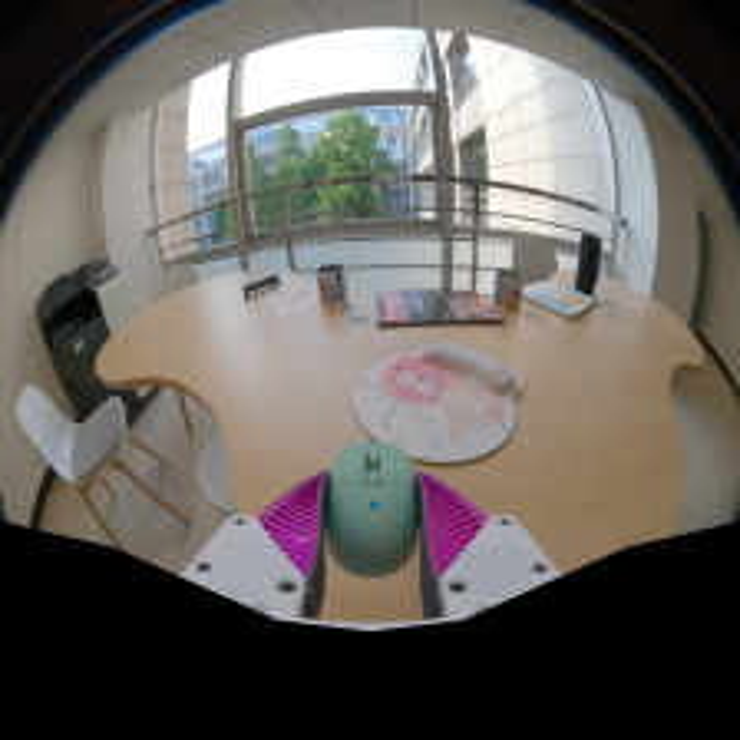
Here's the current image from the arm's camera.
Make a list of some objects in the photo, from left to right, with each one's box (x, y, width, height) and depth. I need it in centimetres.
- white chair: [145, 264, 53, 172], 137.1 cm
- magazine: [377, 287, 128, 40], 64.9 cm
- white chair: [512, 235, 46, 49], 140.6 cm
- magazine: [522, 281, 76, 36], 70.0 cm

